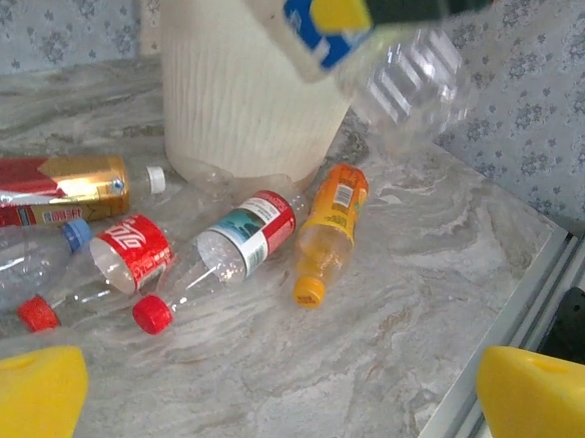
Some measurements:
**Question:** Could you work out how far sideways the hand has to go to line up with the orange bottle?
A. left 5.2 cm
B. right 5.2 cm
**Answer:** B

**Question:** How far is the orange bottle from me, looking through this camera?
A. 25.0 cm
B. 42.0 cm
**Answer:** B

